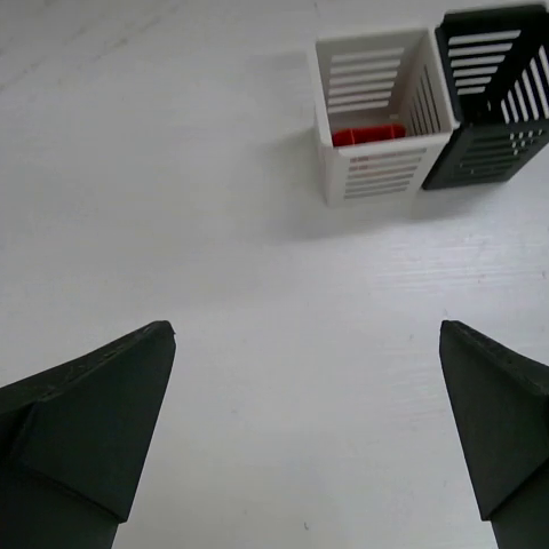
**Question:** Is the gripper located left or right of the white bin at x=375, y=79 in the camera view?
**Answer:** left

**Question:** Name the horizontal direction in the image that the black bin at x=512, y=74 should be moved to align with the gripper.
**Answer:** left

